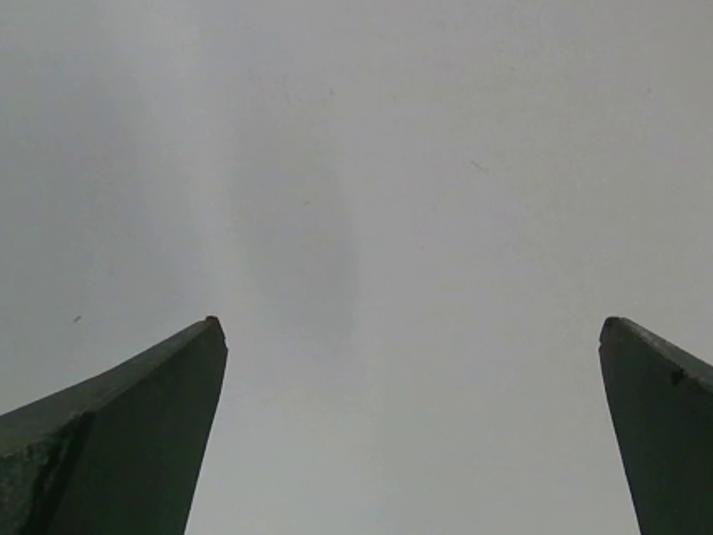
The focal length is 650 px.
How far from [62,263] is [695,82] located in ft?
1.134

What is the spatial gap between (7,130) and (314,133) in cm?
11.7

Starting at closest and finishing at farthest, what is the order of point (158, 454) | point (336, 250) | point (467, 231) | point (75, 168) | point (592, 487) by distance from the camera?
point (158, 454), point (75, 168), point (336, 250), point (467, 231), point (592, 487)

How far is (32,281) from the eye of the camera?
9.95 inches

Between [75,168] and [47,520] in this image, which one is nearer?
[47,520]

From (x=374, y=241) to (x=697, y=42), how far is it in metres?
0.237

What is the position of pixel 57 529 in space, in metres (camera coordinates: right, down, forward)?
(-0.038, 0.033, 0.086)

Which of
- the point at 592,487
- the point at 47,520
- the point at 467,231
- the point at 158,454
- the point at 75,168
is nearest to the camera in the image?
the point at 47,520

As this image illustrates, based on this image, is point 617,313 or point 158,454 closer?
point 158,454

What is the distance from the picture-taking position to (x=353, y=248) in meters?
0.294

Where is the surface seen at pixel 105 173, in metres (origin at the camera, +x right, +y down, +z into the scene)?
(-0.097, -0.036, 0.260)

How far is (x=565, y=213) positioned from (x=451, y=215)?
6.8 cm

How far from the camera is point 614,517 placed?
34.4 cm

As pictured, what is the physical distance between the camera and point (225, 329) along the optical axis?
27.6cm

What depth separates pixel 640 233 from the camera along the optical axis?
350 mm

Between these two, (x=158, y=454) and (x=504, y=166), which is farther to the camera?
(x=504, y=166)

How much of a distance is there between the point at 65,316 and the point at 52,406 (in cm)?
16.9

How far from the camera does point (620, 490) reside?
346 mm

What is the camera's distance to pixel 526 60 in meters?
0.323

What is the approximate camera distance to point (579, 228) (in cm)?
33.5

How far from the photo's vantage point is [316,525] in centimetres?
28.9

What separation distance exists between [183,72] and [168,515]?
19.7 cm

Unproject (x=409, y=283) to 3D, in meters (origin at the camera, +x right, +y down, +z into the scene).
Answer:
(0.025, 0.007, 0.303)
